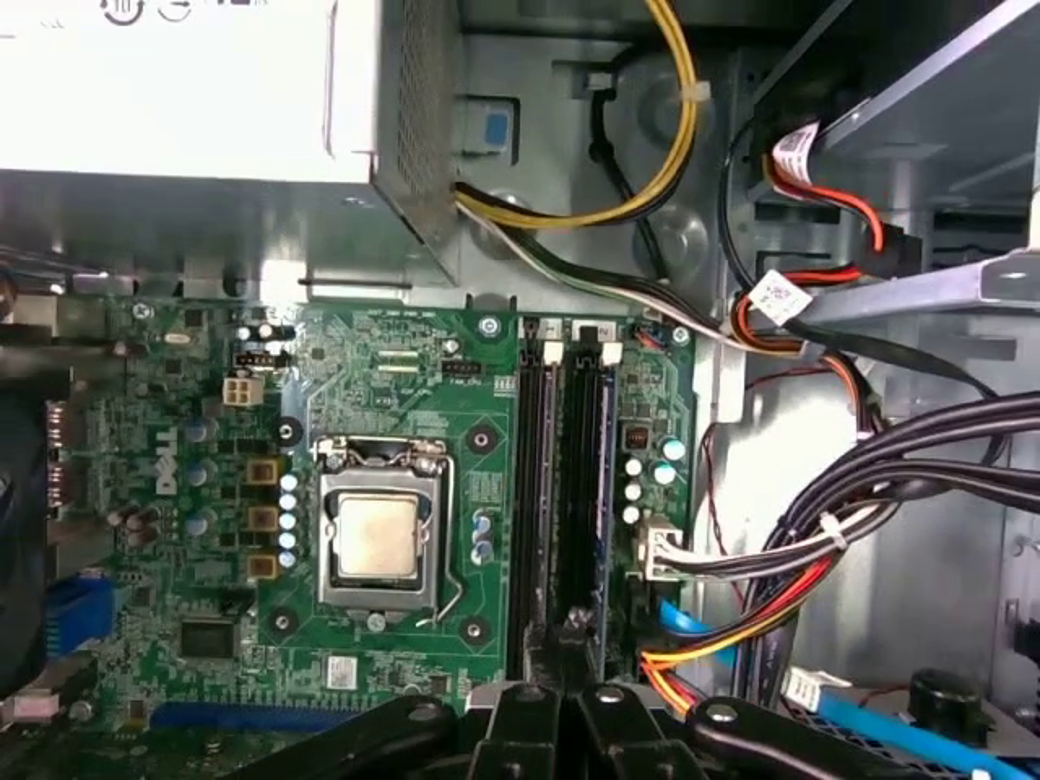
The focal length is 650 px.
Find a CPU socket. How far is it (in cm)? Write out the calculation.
Pixel: (387, 488)
Opposite edges: (385, 439), (385, 610)
Size in pixels = 610 - 439 = 171 px
Actual size ≈ 6.5 cm
Distance from the camera = focal length * actual size / size in pixels = 650 * 6.5 / 171 = 24.7 cm
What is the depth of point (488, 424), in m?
0.248
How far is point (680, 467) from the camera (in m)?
0.246
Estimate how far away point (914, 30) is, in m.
0.145
